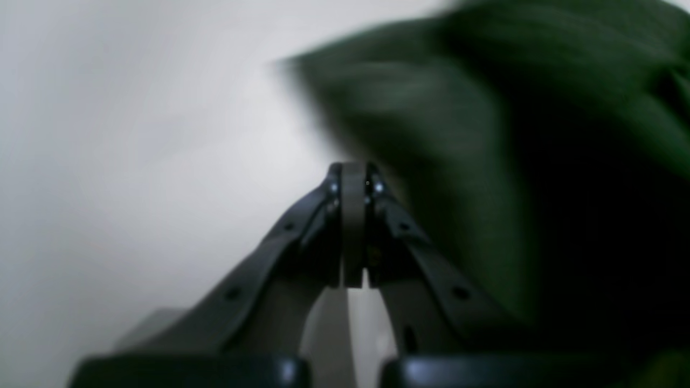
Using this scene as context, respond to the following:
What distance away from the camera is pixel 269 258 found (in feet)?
0.229

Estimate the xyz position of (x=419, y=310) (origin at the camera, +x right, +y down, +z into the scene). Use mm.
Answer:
(16, 26, 68)

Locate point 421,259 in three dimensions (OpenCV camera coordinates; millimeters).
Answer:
(17, 15, 70)

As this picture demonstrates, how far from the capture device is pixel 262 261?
6.9 centimetres

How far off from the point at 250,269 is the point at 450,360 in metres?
0.045

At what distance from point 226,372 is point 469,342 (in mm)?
38

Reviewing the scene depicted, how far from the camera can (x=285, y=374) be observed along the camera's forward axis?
0.133 feet

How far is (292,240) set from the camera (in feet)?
0.250

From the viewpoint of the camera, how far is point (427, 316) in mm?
64

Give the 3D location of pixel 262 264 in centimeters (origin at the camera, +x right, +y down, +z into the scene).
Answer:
(-2.0, 1.6, 6.8)

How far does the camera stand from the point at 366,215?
0.096 metres

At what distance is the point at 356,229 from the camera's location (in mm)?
96

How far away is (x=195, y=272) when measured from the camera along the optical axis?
120 millimetres

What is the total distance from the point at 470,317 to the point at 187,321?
2.05 inches

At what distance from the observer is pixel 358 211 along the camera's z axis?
96 millimetres
